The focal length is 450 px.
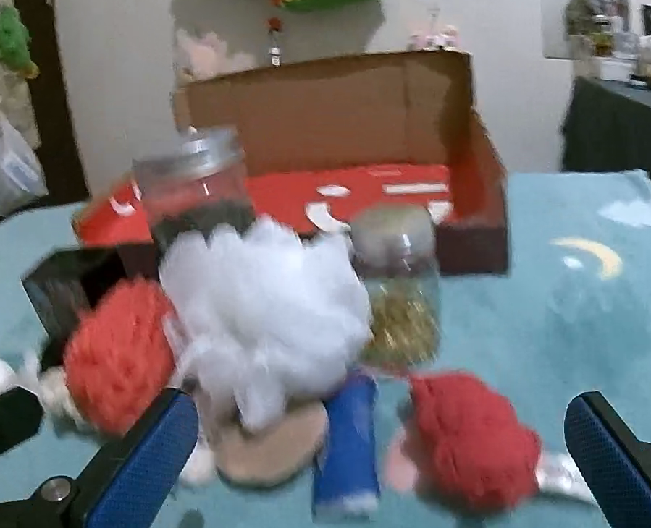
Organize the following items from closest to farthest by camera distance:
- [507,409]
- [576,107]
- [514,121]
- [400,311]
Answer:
[507,409] < [400,311] < [576,107] < [514,121]

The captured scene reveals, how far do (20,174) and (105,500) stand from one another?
1.481 meters

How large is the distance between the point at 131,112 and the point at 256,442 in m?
1.636

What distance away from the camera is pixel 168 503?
16.9cm

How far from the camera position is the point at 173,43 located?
134.5 cm

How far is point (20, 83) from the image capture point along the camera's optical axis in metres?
1.221

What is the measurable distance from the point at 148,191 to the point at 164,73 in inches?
57.08

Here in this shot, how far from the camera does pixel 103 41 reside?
1.382 metres

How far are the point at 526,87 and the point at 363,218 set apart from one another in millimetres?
1234

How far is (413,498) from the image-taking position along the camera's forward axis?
6.21 inches

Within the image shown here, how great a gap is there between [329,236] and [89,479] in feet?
0.442

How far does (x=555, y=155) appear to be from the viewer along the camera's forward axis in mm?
1255

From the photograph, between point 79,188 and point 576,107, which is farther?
point 79,188

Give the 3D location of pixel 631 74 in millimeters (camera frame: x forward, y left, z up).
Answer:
(946, -833, 537)

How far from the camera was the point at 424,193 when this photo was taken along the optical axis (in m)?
0.440

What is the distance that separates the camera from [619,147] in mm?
840

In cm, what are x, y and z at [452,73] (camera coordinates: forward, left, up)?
(45.8, -13.9, 21.6)

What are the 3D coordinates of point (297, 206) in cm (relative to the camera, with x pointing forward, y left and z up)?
(44.6, 2.8, 5.7)

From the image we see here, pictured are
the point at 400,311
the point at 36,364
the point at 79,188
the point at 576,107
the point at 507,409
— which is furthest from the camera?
the point at 79,188

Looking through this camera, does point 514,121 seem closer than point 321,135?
No

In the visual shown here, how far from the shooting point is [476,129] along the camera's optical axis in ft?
1.286

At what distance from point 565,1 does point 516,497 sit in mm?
1382

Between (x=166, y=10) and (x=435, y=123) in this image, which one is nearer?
(x=435, y=123)
